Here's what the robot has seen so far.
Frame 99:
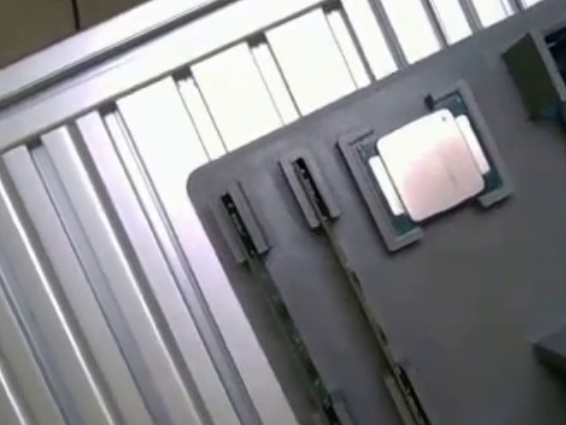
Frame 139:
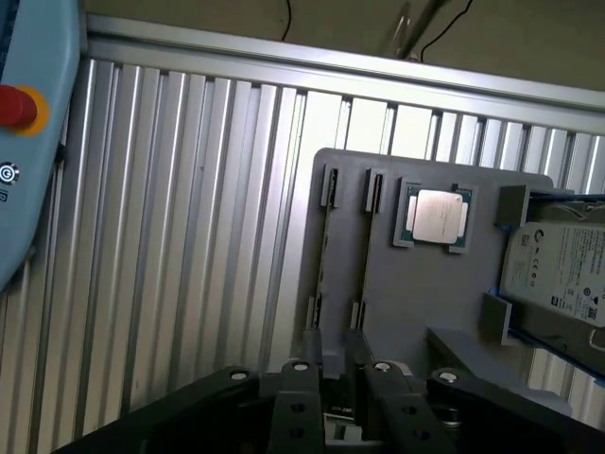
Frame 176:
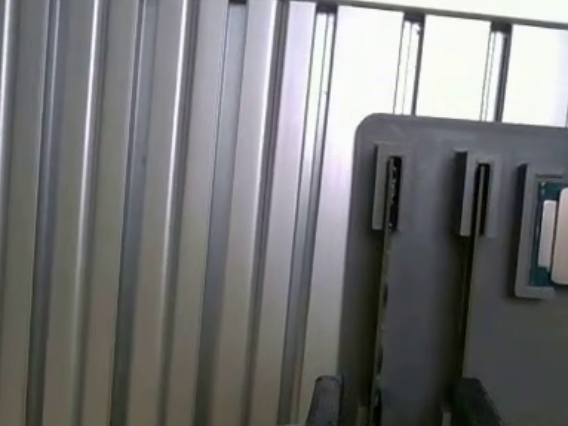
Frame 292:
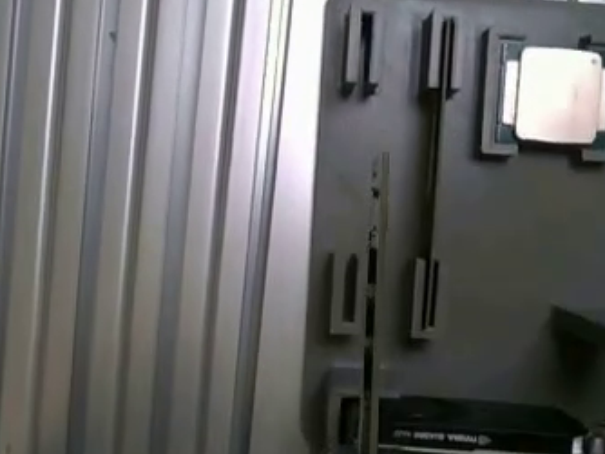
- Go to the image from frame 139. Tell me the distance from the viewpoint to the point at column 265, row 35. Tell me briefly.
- The depth is 114.9 cm.
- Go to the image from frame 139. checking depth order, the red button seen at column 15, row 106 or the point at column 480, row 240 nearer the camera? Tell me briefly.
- Going with the red button seen at column 15, row 106.
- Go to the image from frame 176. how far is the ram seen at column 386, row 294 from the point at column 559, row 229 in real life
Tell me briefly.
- Roughly 7.9 cm in a straight line.
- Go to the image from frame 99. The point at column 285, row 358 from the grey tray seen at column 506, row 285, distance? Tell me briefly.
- 11.1 cm or so.
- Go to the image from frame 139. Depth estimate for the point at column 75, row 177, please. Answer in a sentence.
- The camera is 32.5 cm from the point at column 75, row 177.
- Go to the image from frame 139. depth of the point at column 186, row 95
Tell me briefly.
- It's about 32.4 cm away.
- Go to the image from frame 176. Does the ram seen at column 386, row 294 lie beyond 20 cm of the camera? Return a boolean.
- True
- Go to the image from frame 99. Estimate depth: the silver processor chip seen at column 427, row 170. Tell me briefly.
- Estimated at 31.1 cm.
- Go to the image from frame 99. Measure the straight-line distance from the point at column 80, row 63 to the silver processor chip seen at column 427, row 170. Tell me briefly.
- My estimate is 17.4 cm.
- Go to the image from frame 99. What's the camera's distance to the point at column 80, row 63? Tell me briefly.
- Approximately 33.7 cm.
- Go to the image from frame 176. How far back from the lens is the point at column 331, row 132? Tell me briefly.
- Estimated at 26.6 cm.
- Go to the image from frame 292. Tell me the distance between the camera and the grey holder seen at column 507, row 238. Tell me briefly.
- Approximately 33.6 cm.
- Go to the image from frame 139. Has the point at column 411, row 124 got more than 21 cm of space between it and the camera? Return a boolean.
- True
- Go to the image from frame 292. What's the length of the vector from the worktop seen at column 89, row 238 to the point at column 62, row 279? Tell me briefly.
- That's roughly 2.3 cm.
